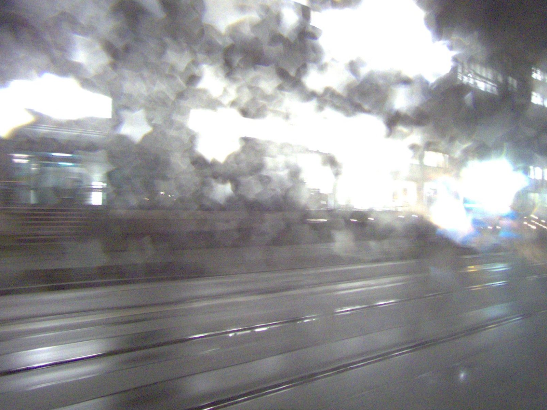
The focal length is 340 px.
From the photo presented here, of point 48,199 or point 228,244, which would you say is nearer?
point 228,244

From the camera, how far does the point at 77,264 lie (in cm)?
784

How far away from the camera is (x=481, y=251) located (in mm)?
12357

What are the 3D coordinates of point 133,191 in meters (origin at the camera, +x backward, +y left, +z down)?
(-20.24, 8.33, -0.79)

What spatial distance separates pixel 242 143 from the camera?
2084cm

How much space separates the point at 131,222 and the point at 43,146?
517cm

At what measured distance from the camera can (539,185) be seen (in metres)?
43.7

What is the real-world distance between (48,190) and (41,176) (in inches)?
108

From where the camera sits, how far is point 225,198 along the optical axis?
20.5m

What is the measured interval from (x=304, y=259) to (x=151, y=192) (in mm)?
11524

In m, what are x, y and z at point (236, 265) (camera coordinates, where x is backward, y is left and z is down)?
(-9.20, 1.00, 1.58)

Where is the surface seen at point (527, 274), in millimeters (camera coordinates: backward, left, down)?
(-8250, -6337, 1662)

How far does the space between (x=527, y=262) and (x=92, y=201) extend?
18.2 meters

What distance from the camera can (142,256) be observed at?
8362 mm

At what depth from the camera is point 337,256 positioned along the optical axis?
11.0 meters

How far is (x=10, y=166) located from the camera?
15.5 m

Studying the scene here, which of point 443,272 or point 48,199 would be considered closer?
point 443,272

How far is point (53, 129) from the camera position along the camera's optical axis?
52.8 ft

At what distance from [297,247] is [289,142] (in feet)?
36.2

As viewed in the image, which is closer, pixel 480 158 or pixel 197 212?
pixel 197 212

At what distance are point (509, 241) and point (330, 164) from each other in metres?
13.3

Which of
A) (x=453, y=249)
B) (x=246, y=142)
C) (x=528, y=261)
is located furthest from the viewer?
(x=246, y=142)

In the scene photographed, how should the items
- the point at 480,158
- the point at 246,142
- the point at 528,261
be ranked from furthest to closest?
the point at 480,158 → the point at 246,142 → the point at 528,261
